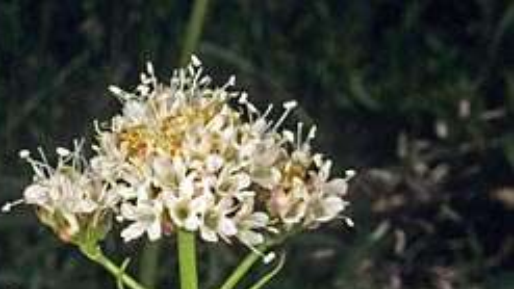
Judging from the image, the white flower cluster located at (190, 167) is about 5.0cm long.
